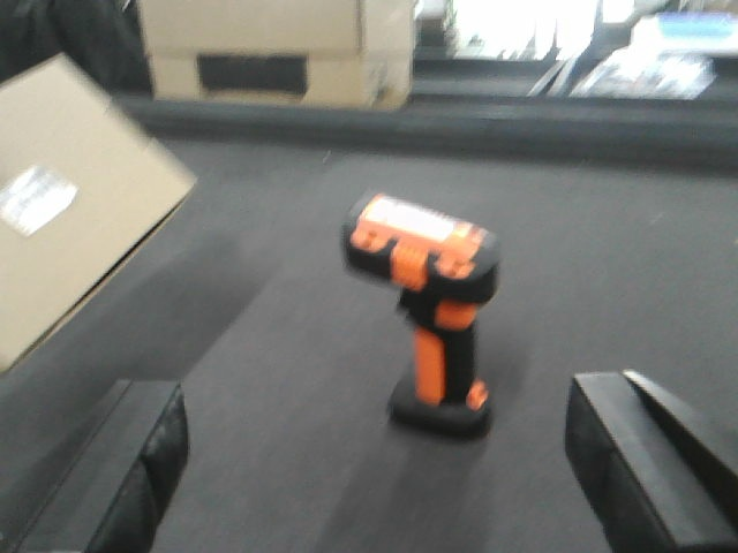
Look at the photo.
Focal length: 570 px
Looking at this photo, is point [228, 392] or point [580, 459] farther from where the picture was taken?
=> point [228, 392]
Looking at this photo, is point [525, 239] or point [155, 156] farther from where the picture was taken?
=> point [525, 239]
Looking at this photo, is point [638, 232] or point [239, 168] farther from where the picture was taken?
=> point [239, 168]
Please determine how far apart point [525, 239] and point [239, 168] are. In centimetres, please. Just the number.
=> 53.0
In this picture, how far from the camera is point [496, 207]? In centimetres, please. Just the number.
=> 78.6
